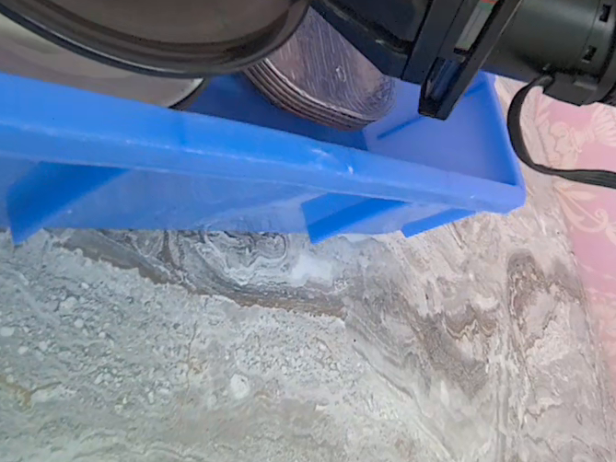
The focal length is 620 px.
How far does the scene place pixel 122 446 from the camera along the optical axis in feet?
0.771

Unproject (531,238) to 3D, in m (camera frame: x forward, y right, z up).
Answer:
(0.624, 0.238, -0.006)

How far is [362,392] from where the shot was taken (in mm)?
344

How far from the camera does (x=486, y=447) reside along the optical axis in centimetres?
42.8

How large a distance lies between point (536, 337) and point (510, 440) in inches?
5.04

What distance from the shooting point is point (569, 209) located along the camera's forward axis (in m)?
0.792

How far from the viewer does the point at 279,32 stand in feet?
0.758

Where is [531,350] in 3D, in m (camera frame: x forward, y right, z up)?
(0.537, 0.203, -0.099)

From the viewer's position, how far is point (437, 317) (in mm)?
432

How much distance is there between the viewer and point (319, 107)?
32.1cm

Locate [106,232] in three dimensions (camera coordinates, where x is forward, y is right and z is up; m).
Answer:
(0.256, -0.076, 0.001)

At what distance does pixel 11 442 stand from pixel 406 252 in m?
0.272

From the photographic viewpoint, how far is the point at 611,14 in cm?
20.5

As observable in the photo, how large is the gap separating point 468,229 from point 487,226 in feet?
0.136

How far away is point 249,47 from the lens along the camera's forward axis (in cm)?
22.2
